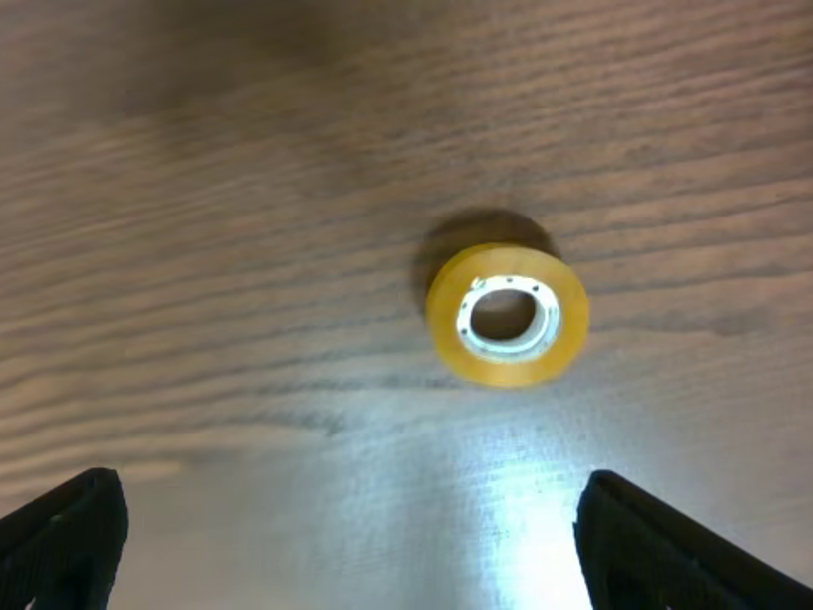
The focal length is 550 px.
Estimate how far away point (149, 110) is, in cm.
20.7
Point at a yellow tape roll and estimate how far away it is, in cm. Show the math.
Location: (517, 363)
Opposite edges: (427, 316), (588, 316)
Size in pixels = 588 - 427 = 161 px
Actual size ≈ 5.7 cm
Depth = focal length · actual size / size in pixels = 550 · 5.7 / 161 = 19.5 cm
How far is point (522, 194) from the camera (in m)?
0.206
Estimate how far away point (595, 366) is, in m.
0.218
